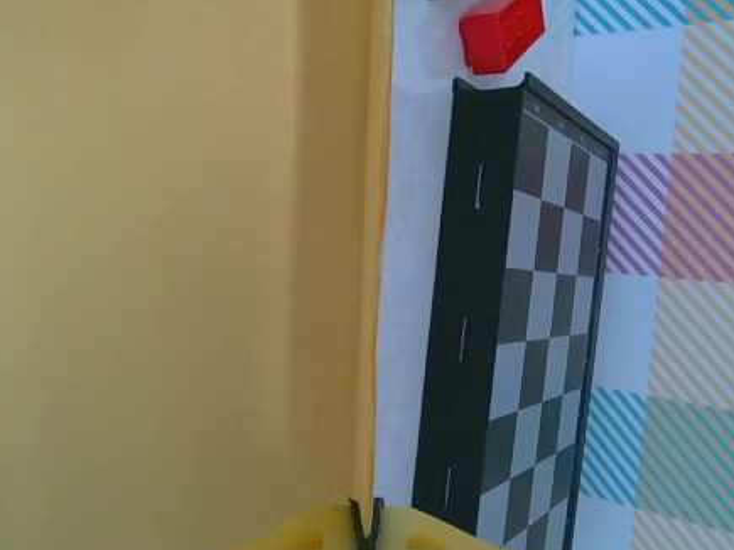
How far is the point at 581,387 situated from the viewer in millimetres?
474

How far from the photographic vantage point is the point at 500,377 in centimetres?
34.7

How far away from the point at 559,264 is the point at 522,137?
98mm

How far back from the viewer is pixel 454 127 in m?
0.358

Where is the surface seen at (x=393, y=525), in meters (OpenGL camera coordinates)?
(0.003, -0.031, -0.081)

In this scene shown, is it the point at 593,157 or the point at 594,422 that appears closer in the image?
the point at 593,157

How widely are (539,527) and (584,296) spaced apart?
15.7cm

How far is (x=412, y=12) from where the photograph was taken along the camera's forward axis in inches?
12.55

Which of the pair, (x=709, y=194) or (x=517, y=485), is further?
(x=709, y=194)

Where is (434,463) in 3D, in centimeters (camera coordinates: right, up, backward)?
(3.7, -10.2, -35.6)

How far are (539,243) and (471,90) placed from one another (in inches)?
3.64

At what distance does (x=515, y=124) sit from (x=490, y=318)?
0.324 feet

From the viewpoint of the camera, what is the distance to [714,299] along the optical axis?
1.512 feet

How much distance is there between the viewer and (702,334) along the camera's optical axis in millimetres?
466

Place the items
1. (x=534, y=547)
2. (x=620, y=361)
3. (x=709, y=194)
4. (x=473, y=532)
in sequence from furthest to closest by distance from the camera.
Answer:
1. (x=620, y=361)
2. (x=709, y=194)
3. (x=534, y=547)
4. (x=473, y=532)

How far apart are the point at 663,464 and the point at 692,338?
9.6 cm

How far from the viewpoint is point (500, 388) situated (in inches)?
13.71

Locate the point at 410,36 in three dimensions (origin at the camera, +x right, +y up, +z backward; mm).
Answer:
(21, 114, -319)

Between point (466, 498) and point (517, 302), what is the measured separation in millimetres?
107

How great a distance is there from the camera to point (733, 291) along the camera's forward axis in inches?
17.89

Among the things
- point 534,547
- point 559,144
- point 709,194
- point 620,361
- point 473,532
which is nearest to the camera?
point 473,532

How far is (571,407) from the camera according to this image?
1.492 feet
